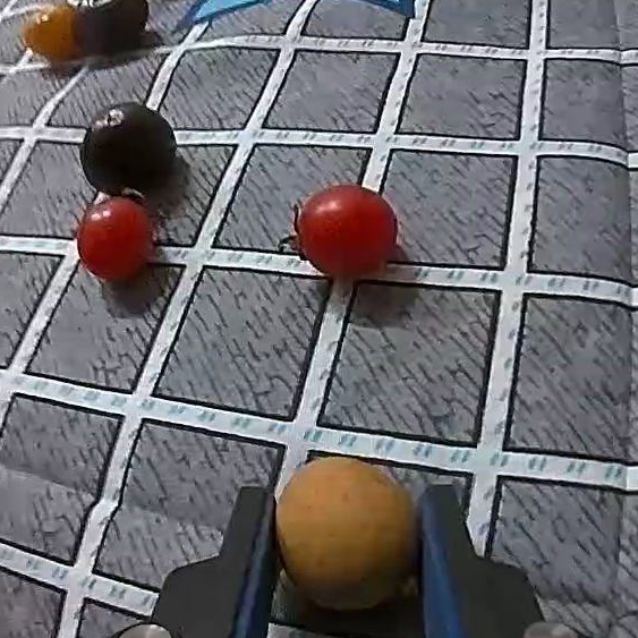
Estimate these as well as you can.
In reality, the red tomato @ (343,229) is 22 millimeters wide.
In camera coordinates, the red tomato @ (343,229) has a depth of 150 millimeters.
